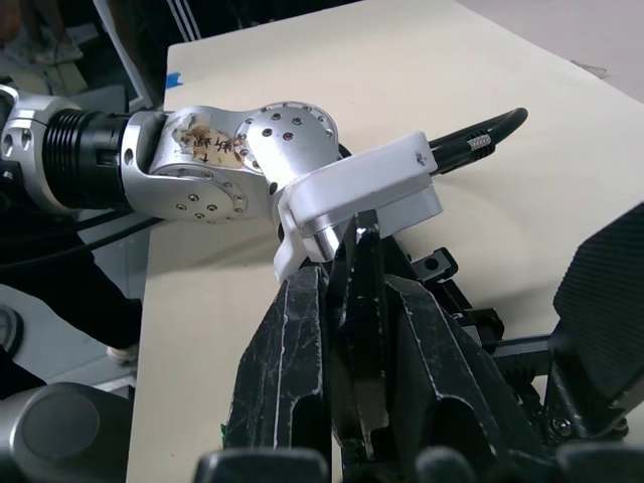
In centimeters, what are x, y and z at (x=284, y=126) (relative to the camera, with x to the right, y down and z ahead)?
(-1.9, -5.7, 19.5)

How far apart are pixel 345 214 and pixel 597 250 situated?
0.059 m

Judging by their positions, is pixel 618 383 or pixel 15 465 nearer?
pixel 618 383

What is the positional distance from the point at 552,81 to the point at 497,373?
358mm

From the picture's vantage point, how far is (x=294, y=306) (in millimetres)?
74

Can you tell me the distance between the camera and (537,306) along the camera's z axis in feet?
0.633

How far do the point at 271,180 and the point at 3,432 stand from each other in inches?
11.67

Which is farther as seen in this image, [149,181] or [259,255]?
[259,255]

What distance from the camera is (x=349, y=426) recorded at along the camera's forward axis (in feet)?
0.277

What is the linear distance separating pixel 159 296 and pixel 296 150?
0.129 m

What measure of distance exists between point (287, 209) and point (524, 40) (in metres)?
0.379

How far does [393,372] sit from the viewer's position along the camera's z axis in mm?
78

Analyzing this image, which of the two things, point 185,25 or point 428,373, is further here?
point 185,25

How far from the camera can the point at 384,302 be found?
73 millimetres

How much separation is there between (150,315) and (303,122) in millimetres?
143

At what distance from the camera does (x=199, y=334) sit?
217 mm

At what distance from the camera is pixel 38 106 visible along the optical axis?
205 mm

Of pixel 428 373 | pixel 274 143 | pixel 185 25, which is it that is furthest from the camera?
pixel 185 25

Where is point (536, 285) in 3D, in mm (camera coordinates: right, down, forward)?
(110, 22, 201)

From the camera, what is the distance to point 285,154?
0.189 metres

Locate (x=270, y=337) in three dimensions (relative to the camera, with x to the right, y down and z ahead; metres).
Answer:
(-0.009, 0.016, 0.068)

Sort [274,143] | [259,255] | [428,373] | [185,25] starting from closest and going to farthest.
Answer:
1. [428,373]
2. [274,143]
3. [259,255]
4. [185,25]

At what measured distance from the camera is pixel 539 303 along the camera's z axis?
0.194 metres
